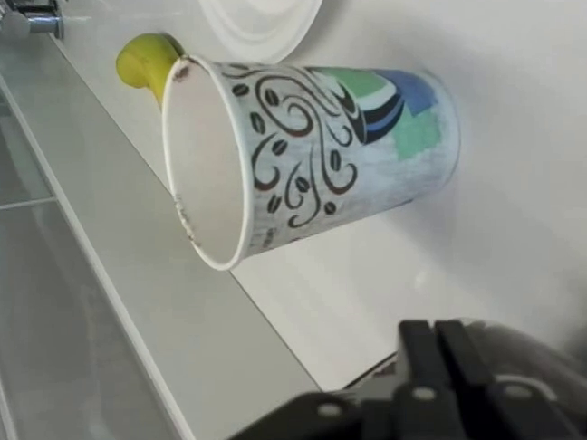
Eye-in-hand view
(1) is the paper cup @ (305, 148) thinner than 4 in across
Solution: Yes.
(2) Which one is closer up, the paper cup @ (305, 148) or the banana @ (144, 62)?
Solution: The paper cup.
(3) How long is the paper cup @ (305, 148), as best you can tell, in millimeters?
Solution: 129 mm.
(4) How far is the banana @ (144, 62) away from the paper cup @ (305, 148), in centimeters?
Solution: 36.9 cm.
